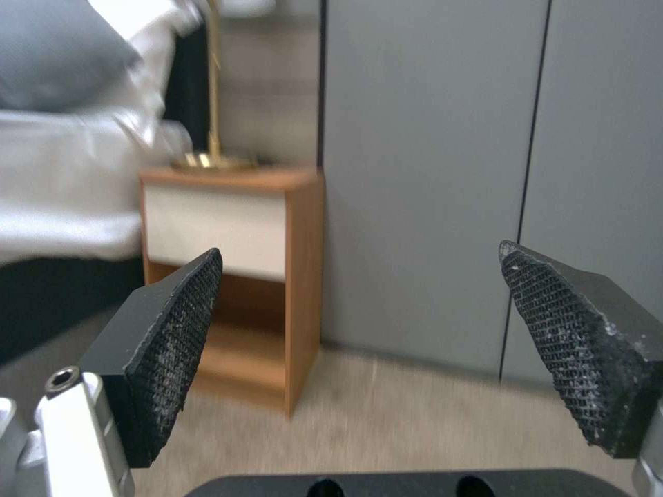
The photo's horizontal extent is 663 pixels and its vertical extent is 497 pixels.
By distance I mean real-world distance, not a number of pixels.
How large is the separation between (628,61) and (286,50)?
78.3 centimetres

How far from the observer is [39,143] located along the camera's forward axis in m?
0.573

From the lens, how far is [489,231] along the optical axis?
2.928ft

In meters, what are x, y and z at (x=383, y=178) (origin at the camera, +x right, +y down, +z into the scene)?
(0.142, -0.144, 0.925)

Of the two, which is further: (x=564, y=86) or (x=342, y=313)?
(x=342, y=313)

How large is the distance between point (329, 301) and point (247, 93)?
0.532 m

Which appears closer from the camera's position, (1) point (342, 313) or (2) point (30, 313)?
(2) point (30, 313)

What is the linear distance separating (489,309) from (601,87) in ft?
1.574

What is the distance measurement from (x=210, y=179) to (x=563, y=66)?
2.684 ft

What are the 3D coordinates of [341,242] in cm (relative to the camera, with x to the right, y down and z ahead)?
(2.9, -1.2, 101.5)

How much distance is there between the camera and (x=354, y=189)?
37.67 inches

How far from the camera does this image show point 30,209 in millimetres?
582

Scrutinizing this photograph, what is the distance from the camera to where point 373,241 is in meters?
0.987

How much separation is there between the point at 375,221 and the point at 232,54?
535mm

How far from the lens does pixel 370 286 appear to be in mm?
1032

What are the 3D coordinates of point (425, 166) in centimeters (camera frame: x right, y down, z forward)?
(24.7, -16.2, 88.8)

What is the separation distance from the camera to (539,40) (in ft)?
2.430

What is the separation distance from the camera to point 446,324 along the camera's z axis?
1007 mm

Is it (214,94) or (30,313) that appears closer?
(30,313)

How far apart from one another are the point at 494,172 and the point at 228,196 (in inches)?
25.70

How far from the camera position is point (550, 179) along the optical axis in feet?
2.681
